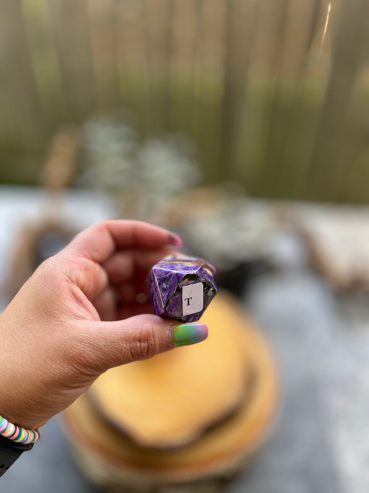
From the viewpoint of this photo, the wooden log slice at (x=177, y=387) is 812 millimetres away.
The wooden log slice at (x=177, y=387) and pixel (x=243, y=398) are 98 millimetres apart.
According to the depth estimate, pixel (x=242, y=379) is 856 millimetres from the camera.
